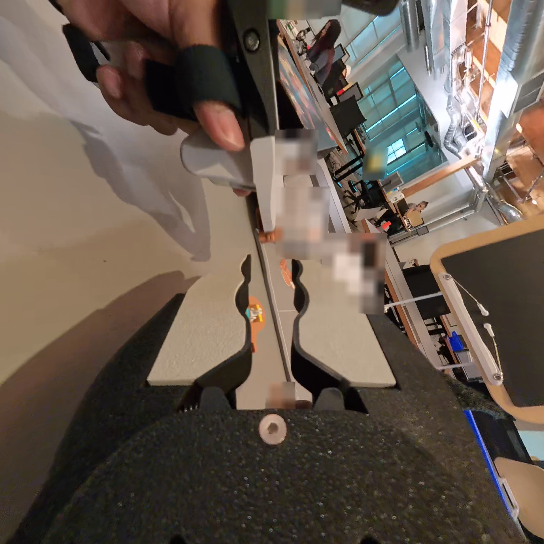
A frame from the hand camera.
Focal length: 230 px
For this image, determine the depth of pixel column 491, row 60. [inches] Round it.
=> 154
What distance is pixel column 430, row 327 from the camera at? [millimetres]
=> 4907
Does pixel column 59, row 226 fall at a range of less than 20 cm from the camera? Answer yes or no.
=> yes
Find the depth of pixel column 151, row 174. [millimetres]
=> 195
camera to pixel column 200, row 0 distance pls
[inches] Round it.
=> 4
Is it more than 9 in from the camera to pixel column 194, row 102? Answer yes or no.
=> no
